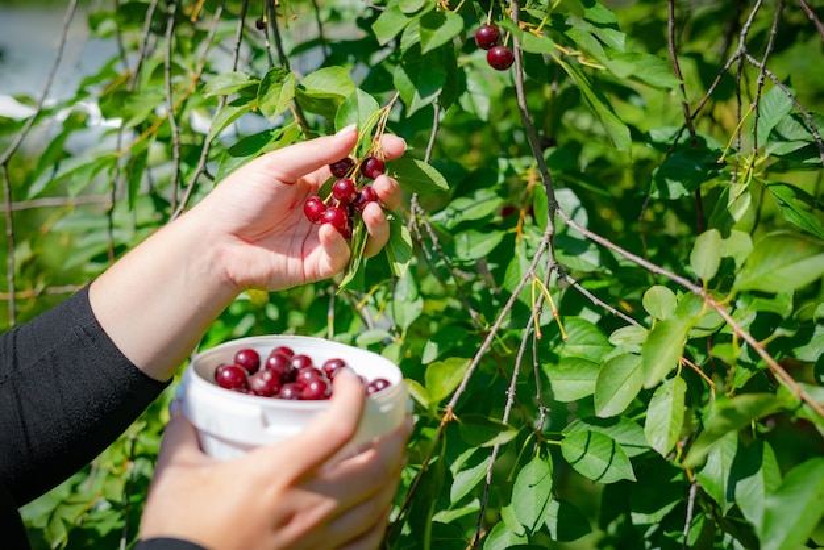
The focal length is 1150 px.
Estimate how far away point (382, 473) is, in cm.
67.2
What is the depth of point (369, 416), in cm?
66.2
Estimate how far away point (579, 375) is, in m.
0.82
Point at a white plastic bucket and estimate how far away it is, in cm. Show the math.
Position in the image: (282, 415)
Edges: (182, 404), (406, 388)
Size in the image = √((406 − 182)² + (404 − 388)²) = 225 px
Real size ≈ 13.0 cm
Distance = focal length × real size / size in the image = 1150 × 13.0 / 225 = 66.4 cm
